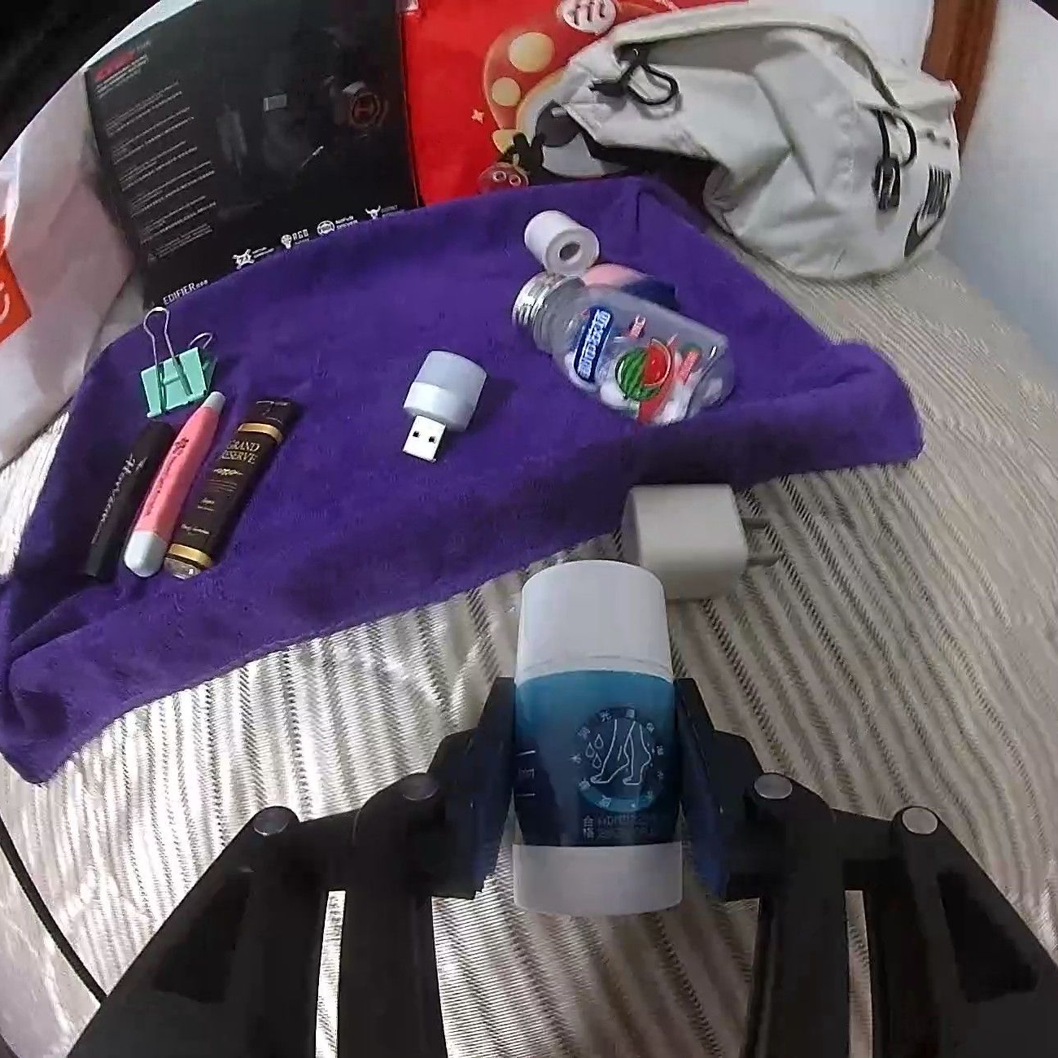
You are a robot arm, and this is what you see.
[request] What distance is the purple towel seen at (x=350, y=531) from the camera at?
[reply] Its depth is about 10.8 cm.
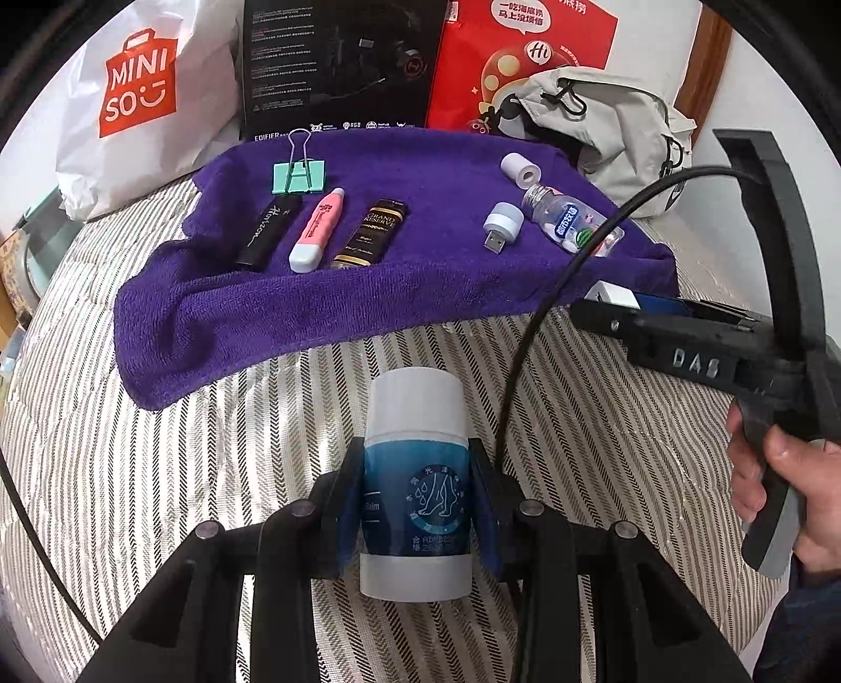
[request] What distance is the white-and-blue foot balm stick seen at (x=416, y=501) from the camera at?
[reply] Its depth is about 8.6 cm.
